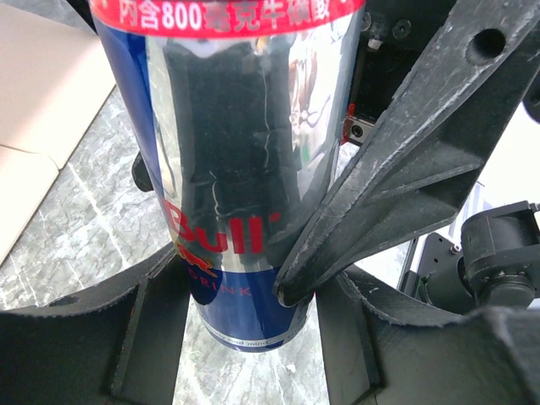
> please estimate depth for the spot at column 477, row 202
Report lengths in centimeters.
54.7 centimeters.
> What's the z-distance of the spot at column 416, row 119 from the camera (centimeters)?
8.0 centimeters.
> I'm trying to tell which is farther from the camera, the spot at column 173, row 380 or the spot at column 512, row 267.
The spot at column 512, row 267.
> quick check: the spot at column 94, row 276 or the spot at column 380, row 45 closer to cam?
The spot at column 380, row 45.
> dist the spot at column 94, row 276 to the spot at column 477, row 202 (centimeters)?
57.0 centimeters.
